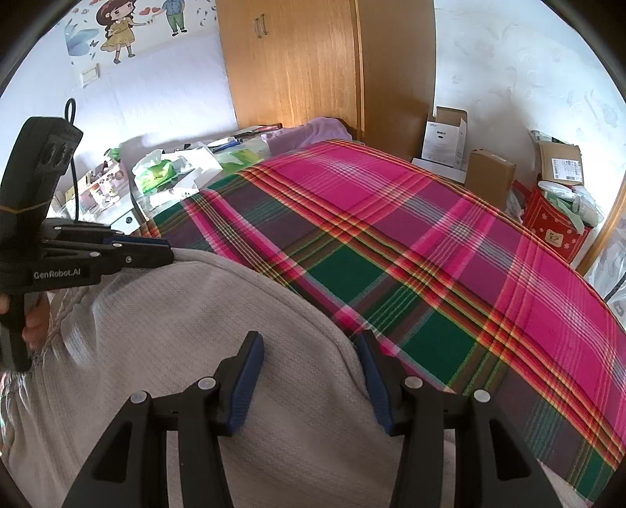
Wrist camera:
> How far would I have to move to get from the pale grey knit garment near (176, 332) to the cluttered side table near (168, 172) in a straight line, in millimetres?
around 727 millimetres
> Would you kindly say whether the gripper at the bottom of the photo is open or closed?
It is open.
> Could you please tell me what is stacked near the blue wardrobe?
The wardrobe is brown wood; cardboard boxes are nearby.
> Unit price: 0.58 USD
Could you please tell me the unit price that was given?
The unit price given is 0.58 USD.
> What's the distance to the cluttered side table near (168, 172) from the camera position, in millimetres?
around 626 millimetres
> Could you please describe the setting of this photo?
It looks like a bedroom, with a plaid cover spread over what seems to be a bed.
